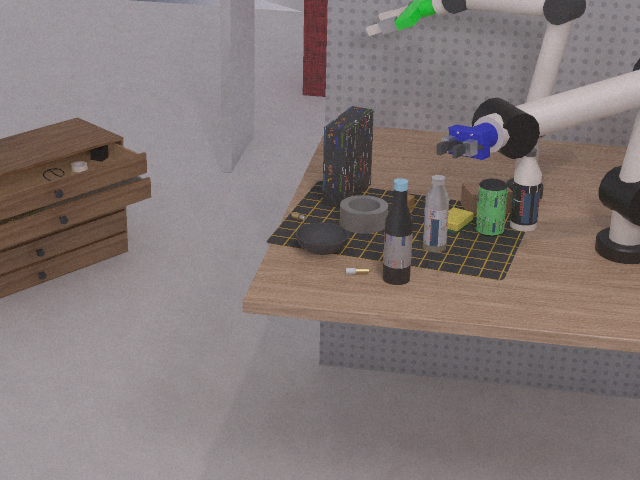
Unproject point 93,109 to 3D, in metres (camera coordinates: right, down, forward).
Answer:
(-1.036, -0.597, 6.182)

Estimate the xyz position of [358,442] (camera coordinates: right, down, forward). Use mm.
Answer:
(108, 566, 3778)

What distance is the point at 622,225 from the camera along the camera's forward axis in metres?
3.028

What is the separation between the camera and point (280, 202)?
527.2 centimetres

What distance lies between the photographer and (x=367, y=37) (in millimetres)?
3693

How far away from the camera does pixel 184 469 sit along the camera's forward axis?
3643 mm

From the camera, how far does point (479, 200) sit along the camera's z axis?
3133 mm

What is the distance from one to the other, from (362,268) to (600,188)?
0.577m

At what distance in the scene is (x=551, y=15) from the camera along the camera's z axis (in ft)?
10.207

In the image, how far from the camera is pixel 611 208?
9.988 feet

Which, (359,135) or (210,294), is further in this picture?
(210,294)

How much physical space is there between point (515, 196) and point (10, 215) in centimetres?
179.3

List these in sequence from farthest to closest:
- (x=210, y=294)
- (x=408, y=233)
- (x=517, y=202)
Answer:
(x=210, y=294) → (x=517, y=202) → (x=408, y=233)

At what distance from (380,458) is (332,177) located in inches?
34.89

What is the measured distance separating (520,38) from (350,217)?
2.705 feet

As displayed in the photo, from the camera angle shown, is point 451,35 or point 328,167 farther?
point 451,35

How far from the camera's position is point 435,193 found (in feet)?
9.901
